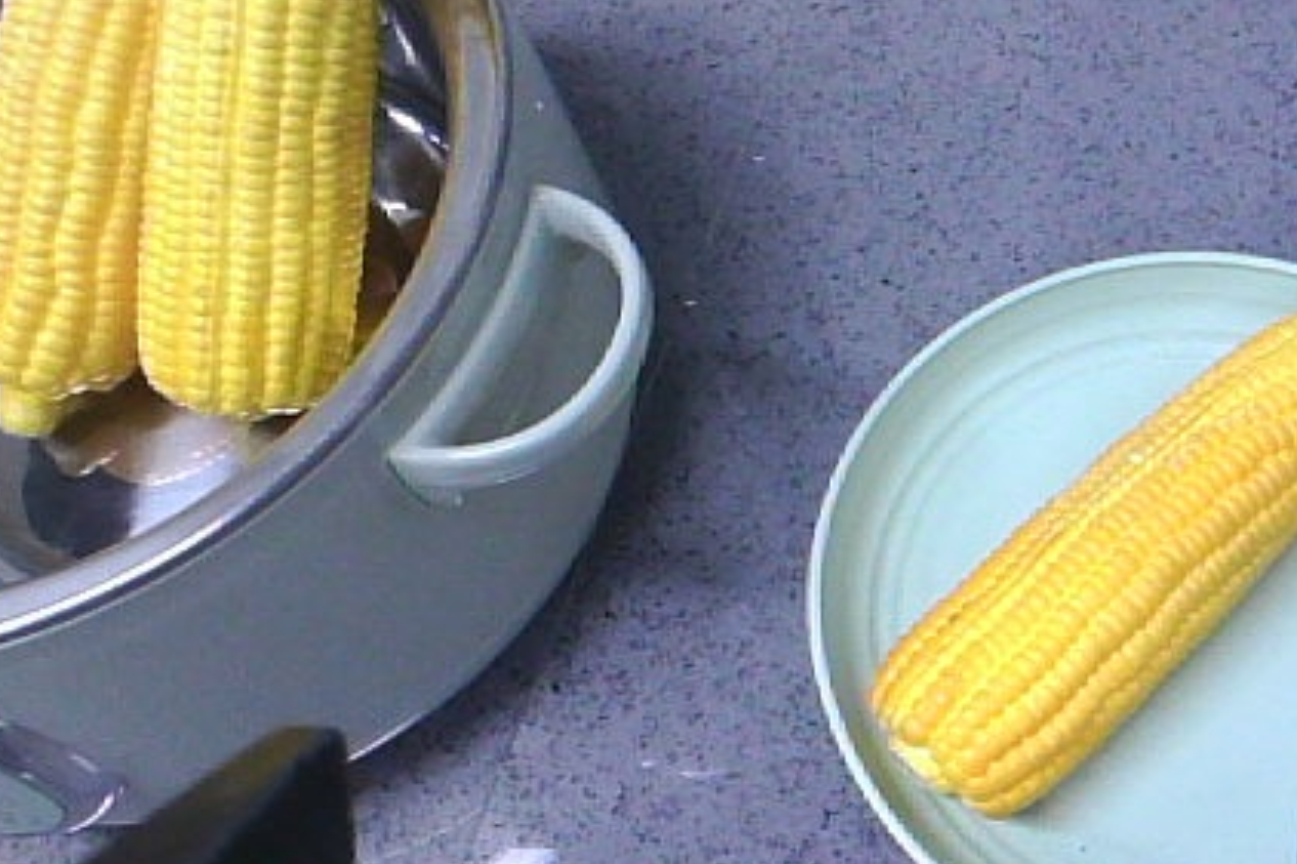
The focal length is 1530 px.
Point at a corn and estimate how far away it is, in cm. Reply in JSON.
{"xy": [1040, 653], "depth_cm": 35.2}
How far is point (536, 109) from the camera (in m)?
0.34
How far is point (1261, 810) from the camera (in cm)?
37.2
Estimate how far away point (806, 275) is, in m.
0.47
